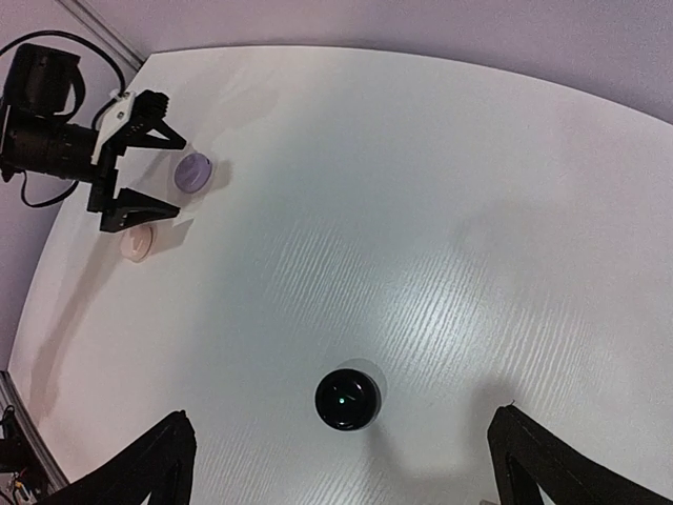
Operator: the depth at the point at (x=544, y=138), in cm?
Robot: 27.8
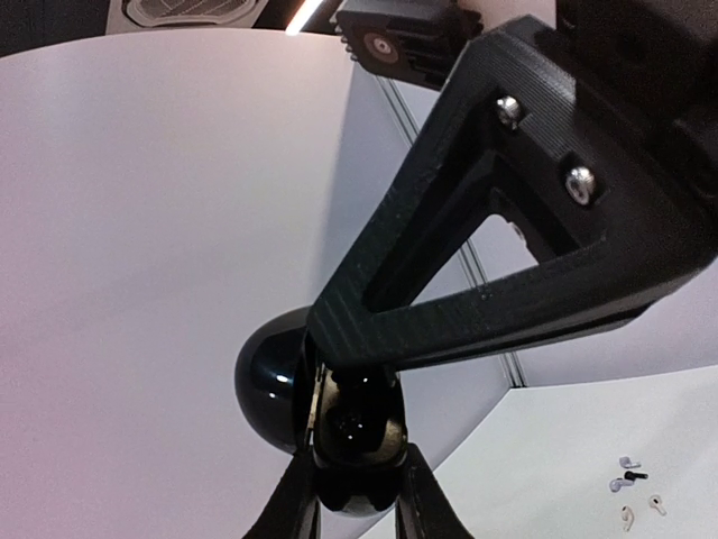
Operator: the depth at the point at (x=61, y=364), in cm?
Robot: 36.5
